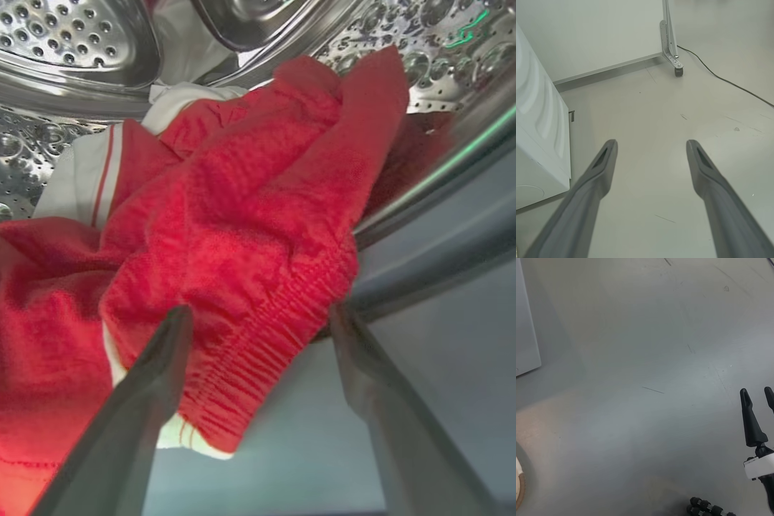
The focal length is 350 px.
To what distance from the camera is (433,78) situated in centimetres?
26.3

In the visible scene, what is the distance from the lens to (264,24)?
0.931ft

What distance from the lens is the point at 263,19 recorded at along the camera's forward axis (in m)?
0.284

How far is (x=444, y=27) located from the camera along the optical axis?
0.253m

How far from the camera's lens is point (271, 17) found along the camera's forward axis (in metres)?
0.283
